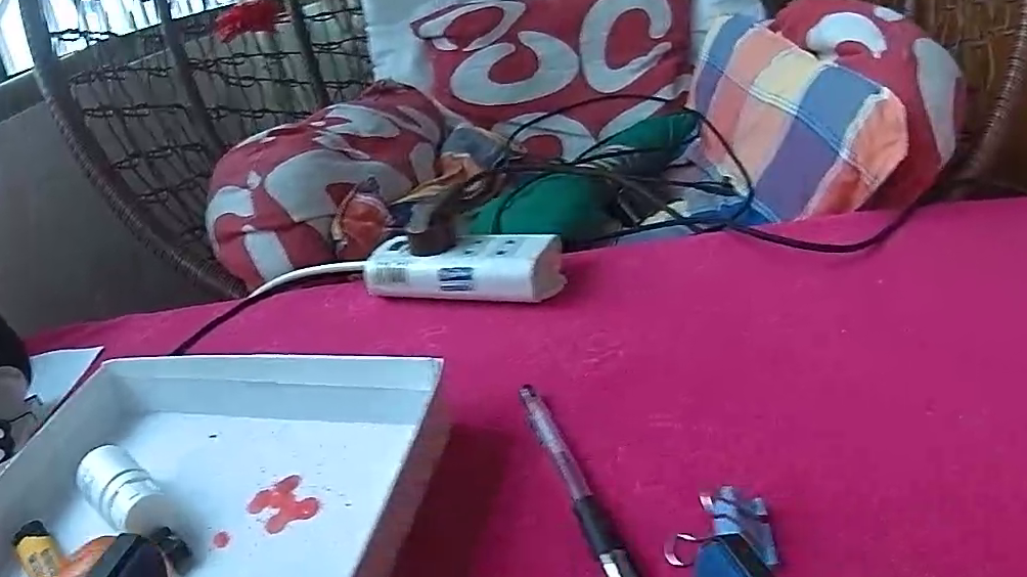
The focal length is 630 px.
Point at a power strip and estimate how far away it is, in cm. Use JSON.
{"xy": [500, 268], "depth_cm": 37.8}
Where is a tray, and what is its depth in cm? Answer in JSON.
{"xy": [217, 430], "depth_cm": 35.9}
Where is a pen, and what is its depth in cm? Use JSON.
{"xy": [597, 527], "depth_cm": 23.0}
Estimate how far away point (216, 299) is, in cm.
52.4
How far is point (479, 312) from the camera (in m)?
0.39
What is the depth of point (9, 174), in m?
0.59
